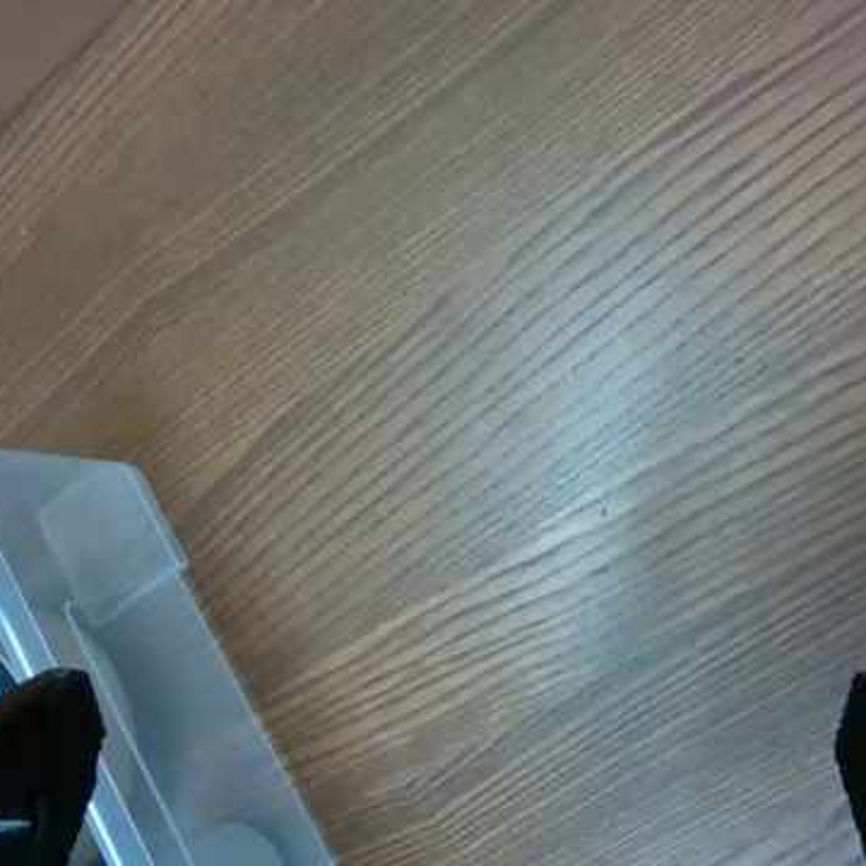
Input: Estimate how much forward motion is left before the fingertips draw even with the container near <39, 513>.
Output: Approximately 25.3 cm
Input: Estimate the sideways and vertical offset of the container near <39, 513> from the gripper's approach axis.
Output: 20.4 cm to the left, then 12.2 cm down
